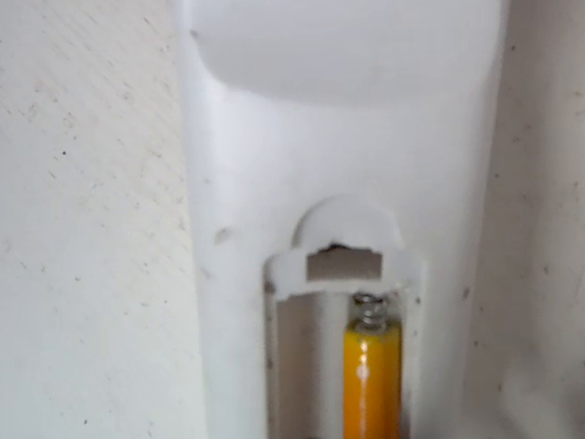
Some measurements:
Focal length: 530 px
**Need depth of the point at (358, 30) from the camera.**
7.4 cm

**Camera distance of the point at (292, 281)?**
8.9 cm

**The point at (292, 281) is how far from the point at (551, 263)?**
6.1 cm

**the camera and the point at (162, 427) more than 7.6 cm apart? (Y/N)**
Y

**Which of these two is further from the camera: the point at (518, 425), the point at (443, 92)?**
the point at (518, 425)

